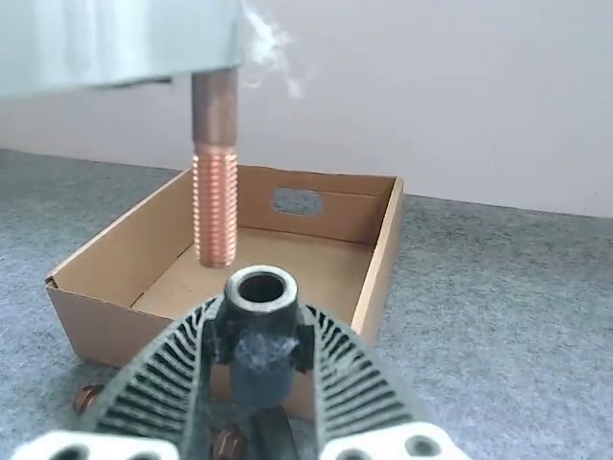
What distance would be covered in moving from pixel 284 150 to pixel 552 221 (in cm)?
28.0

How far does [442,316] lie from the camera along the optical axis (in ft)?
0.971

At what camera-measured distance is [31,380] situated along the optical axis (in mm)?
273

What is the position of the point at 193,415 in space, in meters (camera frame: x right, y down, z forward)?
(-0.023, 0.036, 0.083)

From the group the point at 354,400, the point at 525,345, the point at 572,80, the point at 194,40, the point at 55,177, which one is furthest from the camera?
the point at 55,177

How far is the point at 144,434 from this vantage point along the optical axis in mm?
77

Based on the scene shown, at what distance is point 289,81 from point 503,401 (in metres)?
0.347

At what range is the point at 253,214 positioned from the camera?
1.354 feet

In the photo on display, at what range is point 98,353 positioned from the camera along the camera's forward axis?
261mm

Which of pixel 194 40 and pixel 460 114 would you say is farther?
pixel 460 114

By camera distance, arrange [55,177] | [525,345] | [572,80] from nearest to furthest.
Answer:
[525,345], [572,80], [55,177]

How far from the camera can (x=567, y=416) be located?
22.9 cm

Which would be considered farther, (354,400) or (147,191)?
(147,191)

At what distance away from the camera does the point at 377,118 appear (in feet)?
1.420

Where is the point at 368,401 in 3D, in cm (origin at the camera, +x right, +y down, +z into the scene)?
(1.1, 3.4, 8.7)

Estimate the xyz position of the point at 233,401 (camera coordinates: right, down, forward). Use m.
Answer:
(-0.046, 0.098, 0.248)

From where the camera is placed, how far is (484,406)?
0.780 ft

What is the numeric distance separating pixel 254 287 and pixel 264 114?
393 millimetres

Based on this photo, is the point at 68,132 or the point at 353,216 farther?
the point at 68,132

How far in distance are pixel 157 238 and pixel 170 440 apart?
0.921 ft

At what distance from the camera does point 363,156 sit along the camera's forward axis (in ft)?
1.513

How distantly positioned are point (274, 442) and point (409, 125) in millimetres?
315

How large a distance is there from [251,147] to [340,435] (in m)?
0.456
